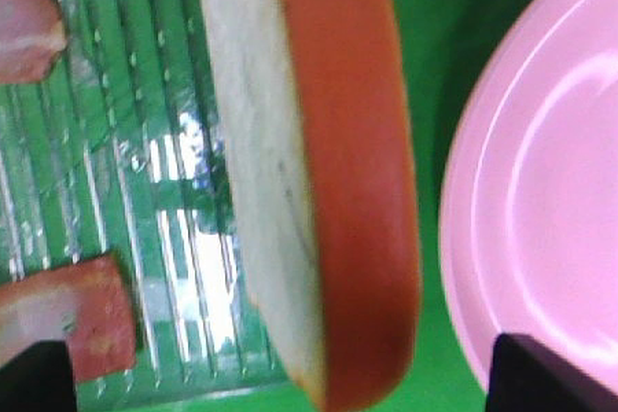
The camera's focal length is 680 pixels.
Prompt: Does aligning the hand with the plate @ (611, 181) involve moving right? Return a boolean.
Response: true

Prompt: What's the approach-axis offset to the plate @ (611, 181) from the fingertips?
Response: 12.2 centimetres

